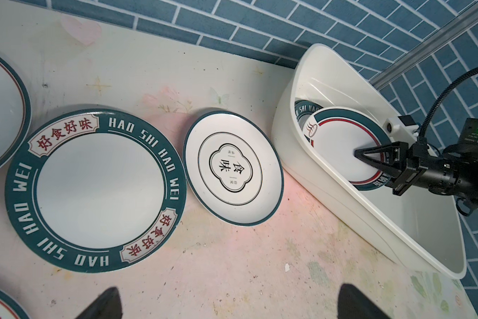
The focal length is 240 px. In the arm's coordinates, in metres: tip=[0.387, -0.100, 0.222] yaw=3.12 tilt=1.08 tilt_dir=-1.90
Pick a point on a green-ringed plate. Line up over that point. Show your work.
Green-ringed plate: pixel (339, 142)
Going straight down, the gripper lands at: (133, 297)
Error right in the image ≈ 0.331 m
Error up in the image ≈ 0.248 m
Image right, in the arm's axes = (cos(yaw), sin(yaw)) = (cos(3.12), sin(3.12)) = (-1.000, 0.022)
Image up, in the arm's axes = (-sin(yaw), cos(yaw)) = (-0.022, -1.000)
Move = error right · image right + error up · image up = 0.331 · (-1.000, 0.022) + 0.248 · (-0.022, -1.000) = (-0.336, -0.241) m
Goal = tip + move = (0.387, -0.100) + (-0.336, -0.241) = (0.051, -0.341) m
Distance to move = √((-0.336)² + (-0.241)²) = 0.413 m
Lined up before moving (within 0.02 m)? 0.413 ≥ 0.02, so no
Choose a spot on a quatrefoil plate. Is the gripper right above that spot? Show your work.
Quatrefoil plate: pixel (232, 166)
Going straight down, the gripper lands at: (133, 297)
Error right in the image ≈ 0.116 m
Error up in the image ≈ 0.170 m
Image right, in the arm's axes = (cos(yaw), sin(yaw)) = (cos(3.12), sin(3.12)) = (-1.000, 0.022)
Image up, in the arm's axes = (-sin(yaw), cos(yaw)) = (-0.022, -1.000)
Move = error right · image right + error up · image up = 0.116 · (-1.000, 0.022) + 0.170 · (-0.022, -1.000) = (-0.120, -0.167) m
Goal = tip + move = (0.387, -0.100) + (-0.120, -0.167) = (0.267, -0.267) m
Distance to move = √((-0.120)² + (-0.167)²) = 0.206 m
Lined up (within 0.02 m)? 0.206 ≥ 0.02, so no
